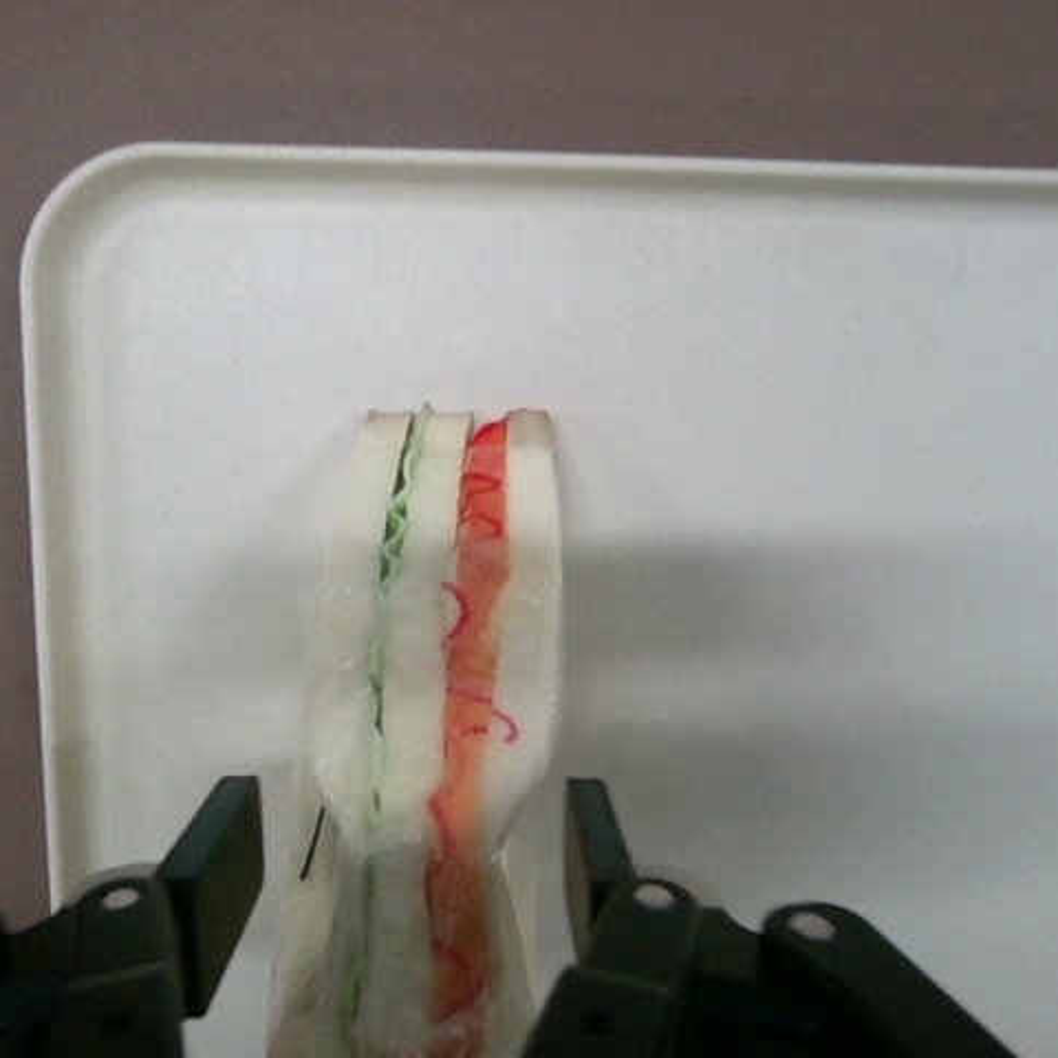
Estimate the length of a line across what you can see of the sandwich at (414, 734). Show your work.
True span ≈ 4.5 cm
Edge pixels: (306, 725), (552, 746)
Apparent span = √((552 − 306)² + (746 − 725)²) = 247 px
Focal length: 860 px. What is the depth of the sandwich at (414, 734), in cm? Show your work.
Depth = focal length × true span / apparent span = 860 × 4.5 / 247 = 15.7 cm
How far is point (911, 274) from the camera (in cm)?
21.8
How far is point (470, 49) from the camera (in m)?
0.209
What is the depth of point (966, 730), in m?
0.234
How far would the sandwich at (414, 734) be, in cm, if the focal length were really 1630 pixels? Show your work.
Depth = focal length × true span / apparent span = 1630 × 4.5 / 247 = 29.7 cm
